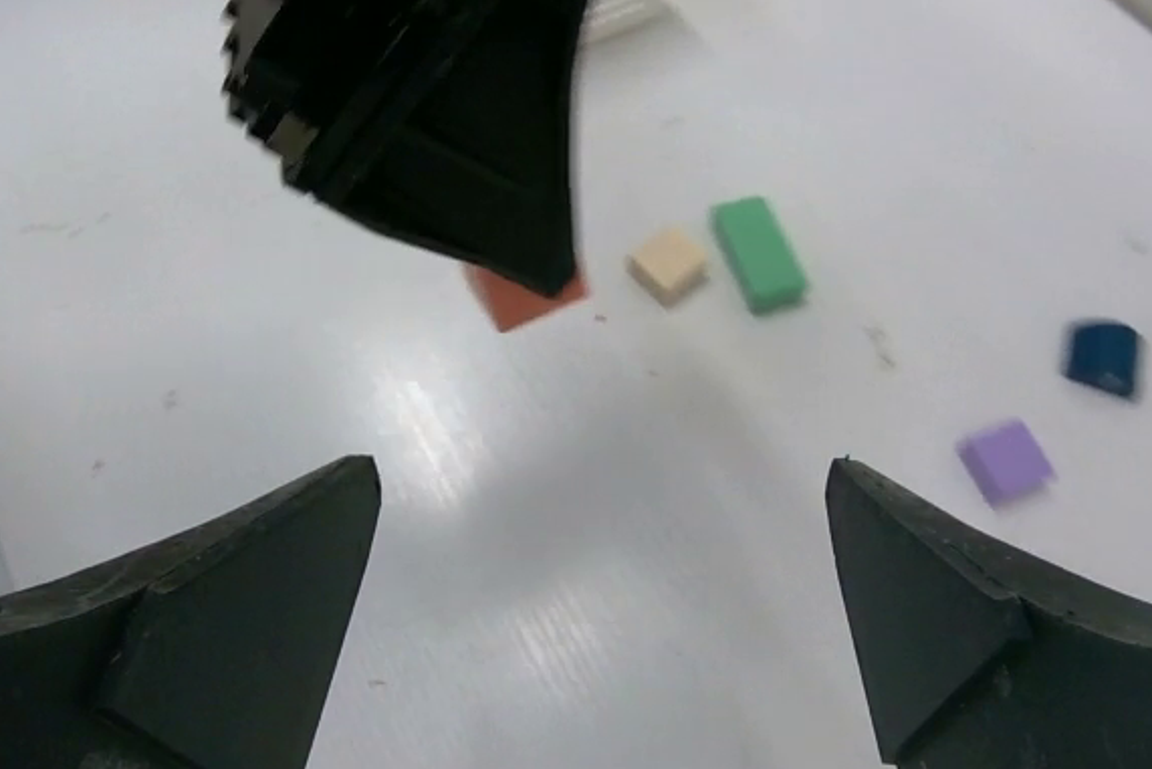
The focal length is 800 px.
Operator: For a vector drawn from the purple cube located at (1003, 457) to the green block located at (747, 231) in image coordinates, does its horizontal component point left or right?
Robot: left
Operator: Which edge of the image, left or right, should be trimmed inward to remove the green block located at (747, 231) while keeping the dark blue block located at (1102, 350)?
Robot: left
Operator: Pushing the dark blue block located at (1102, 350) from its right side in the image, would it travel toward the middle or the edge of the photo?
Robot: the middle
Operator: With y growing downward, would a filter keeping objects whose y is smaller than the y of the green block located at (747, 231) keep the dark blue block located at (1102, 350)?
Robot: no
